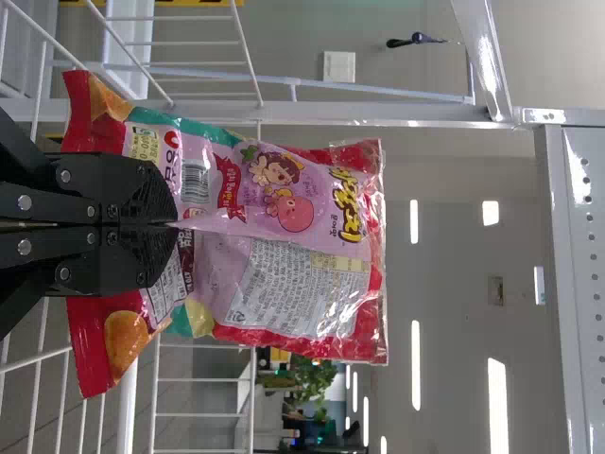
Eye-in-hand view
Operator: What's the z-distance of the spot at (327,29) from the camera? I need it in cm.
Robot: 141.6
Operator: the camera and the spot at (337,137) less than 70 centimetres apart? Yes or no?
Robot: No
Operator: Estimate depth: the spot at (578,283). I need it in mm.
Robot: 297
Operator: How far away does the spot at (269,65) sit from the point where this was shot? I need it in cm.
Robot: 140.6
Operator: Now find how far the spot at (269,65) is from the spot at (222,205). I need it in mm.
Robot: 1327
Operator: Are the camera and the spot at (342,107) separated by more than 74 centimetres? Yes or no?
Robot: No
